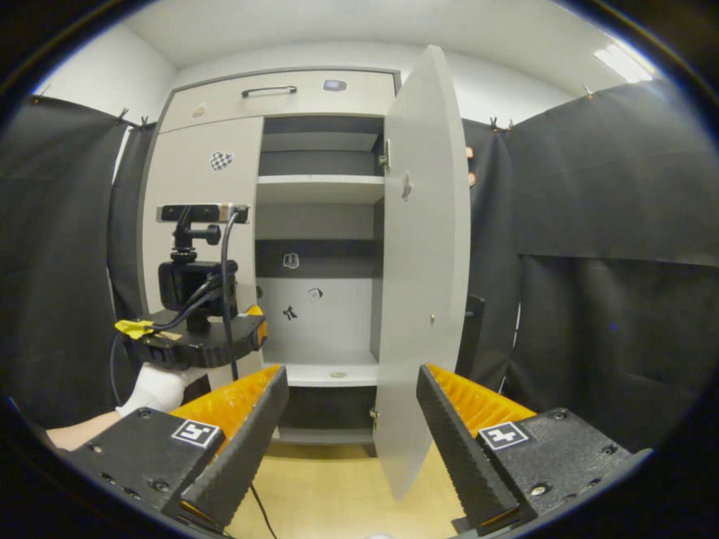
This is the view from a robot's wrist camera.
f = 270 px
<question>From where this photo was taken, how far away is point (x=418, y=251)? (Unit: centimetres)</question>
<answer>20.5 centimetres.</answer>
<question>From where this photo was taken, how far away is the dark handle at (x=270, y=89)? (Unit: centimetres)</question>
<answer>27.6 centimetres.</answer>
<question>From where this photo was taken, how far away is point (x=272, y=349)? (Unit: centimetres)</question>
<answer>54.1 centimetres.</answer>
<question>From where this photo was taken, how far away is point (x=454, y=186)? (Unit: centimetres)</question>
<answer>13.4 centimetres.</answer>
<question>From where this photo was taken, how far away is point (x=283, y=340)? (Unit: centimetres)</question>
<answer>55.3 centimetres.</answer>
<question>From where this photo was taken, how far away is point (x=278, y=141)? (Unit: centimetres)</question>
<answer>40.7 centimetres.</answer>
